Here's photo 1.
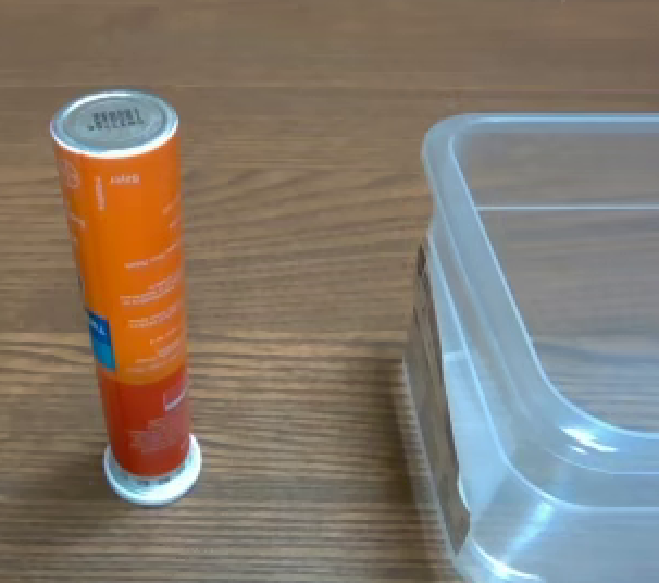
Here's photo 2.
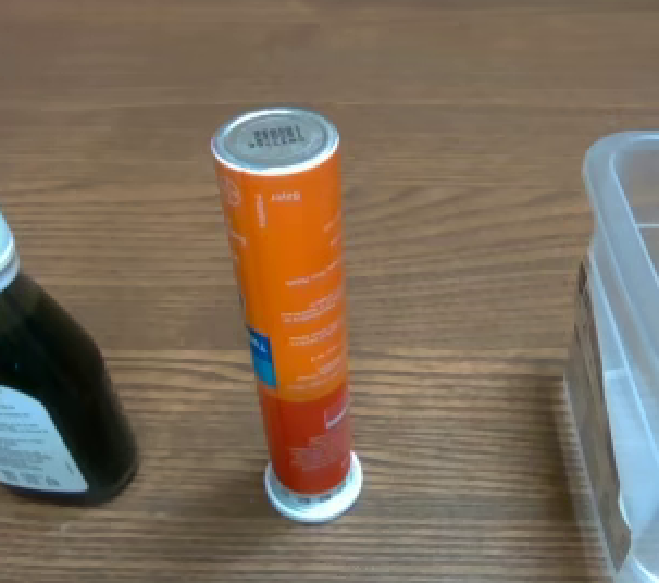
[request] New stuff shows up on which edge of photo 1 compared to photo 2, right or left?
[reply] right
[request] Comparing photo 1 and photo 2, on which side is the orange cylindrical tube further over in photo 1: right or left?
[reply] left
